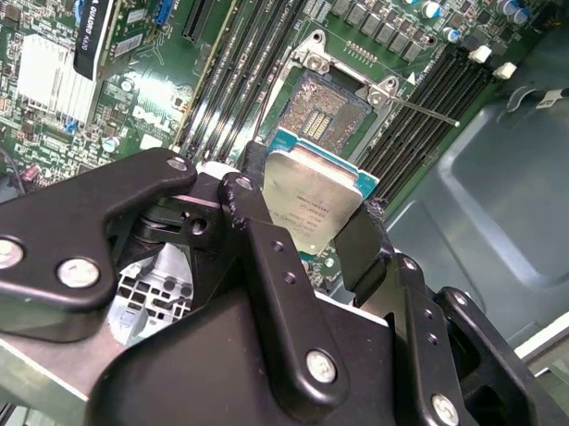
Prompt: Going by depth from the camera, is the black card located at (100, 29) the nearer one relative to the thin locking lever located at (423, 110)?
Response: Yes

Prompt: Can you tell how far the cpu located at (314, 201) is from the camera (centimeters)? Tell me briefly.
Response: Somewhere near 14.7 cm.

Prompt: Check whether the distance from the camera to pixel (60, 77) is below 40 cm.
Response: Yes

Prompt: Is pixel (25, 210) at a shallower depth than pixel (115, 6)?
Response: Yes

Prompt: What distance is there between the black card located at (100, 29) and the cpu located at (314, 201) (centimeters)? Tell me briefly.
Response: My estimate is 11.7 cm.

